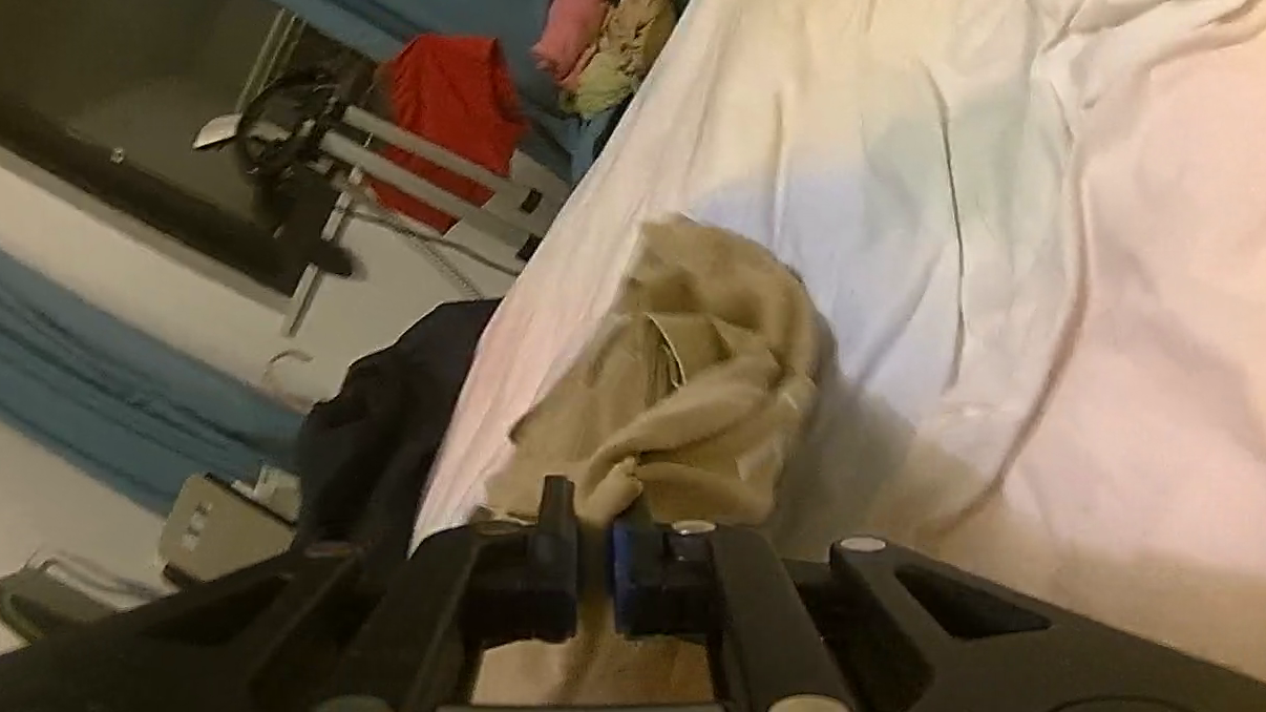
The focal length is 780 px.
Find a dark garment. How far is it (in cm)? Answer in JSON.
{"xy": [368, 444], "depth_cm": 72.8}
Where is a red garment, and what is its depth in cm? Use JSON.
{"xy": [450, 84], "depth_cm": 131.8}
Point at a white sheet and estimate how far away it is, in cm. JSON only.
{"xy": [1045, 56], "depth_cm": 27.3}
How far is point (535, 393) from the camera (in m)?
0.638
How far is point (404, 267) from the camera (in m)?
1.870
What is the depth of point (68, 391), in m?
1.764
